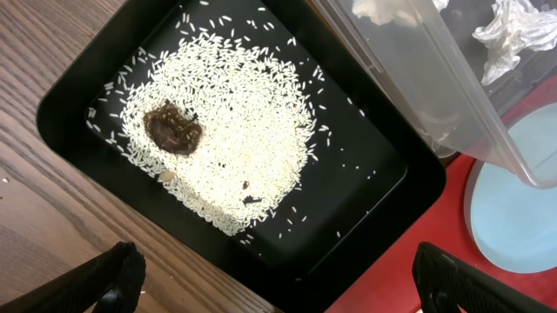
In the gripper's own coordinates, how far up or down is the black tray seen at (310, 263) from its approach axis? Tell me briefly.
You'd move 14.8 centimeters down.

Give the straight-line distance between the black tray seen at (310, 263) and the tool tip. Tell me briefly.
20.4 centimeters, roughly.

